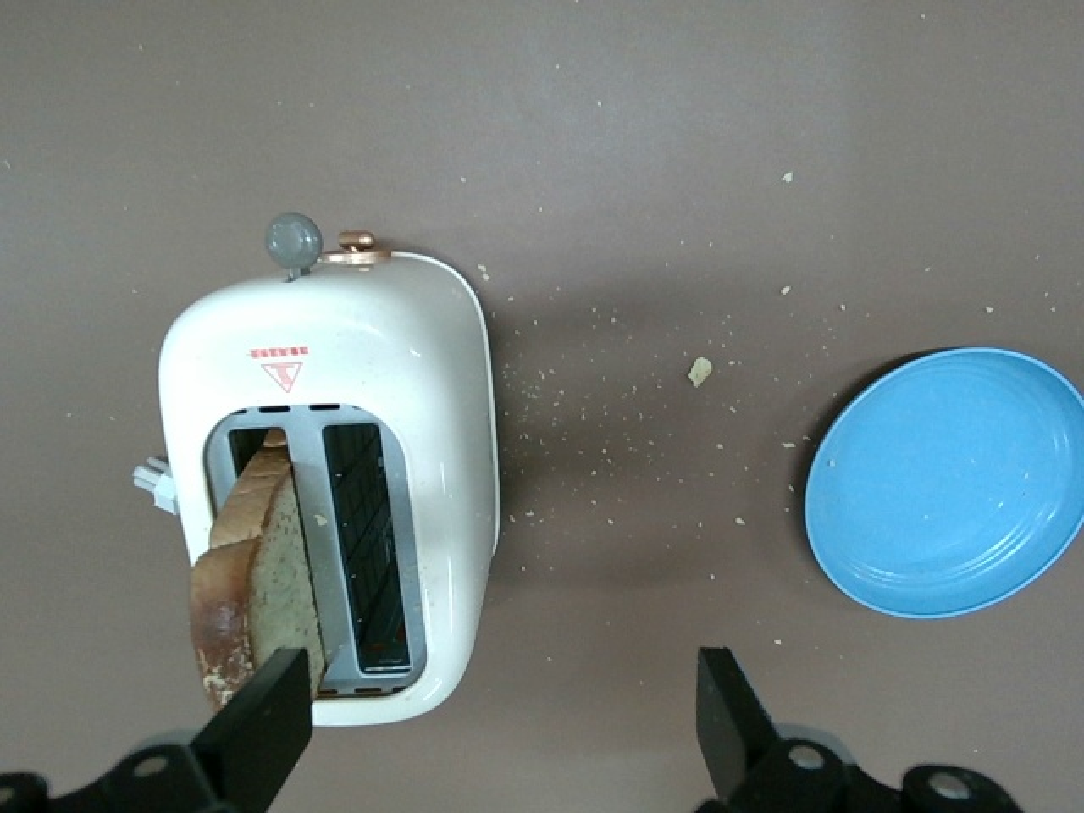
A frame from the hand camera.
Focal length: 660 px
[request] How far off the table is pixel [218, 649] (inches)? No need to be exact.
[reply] 9in.
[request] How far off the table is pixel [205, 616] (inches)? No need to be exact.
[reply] 9in.
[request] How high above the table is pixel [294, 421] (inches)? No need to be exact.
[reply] 6in.
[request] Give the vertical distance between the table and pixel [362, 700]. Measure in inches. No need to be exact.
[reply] 6in.
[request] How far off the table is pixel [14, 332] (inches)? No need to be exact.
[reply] 0in.
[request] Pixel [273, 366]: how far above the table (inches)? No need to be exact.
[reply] 6in.
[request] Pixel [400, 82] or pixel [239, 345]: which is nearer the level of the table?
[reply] Pixel [400, 82].
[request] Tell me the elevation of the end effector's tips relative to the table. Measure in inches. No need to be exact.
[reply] 11in.
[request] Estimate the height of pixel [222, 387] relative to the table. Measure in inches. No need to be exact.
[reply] 6in.
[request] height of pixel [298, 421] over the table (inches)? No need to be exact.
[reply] 6in.
